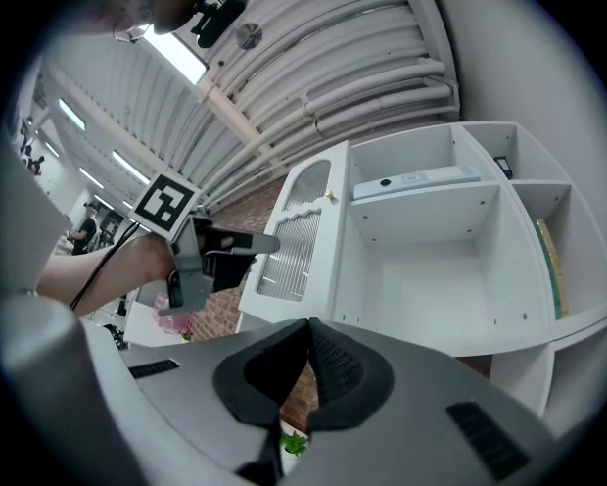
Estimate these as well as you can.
> I'm wondering how far the spot at (205, 157) is from the door @ (295, 238). [centimetres] Round it.
280
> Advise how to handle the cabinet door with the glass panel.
Move it gently by its knob or frame, and avoid pressing hard on the glass.
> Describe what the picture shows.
A wide-angle view shows a white cabinet with open shelves and an open glass-paneled door, with a gripper in front, a second gripper device bearing a black-and-white square marker near a person's arm on the left, and a white ceiling with pipes and lights above.
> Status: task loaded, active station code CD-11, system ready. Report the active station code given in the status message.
The active station code is CD-11.
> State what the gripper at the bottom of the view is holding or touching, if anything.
The gripper at the bottom isn't holding anything.
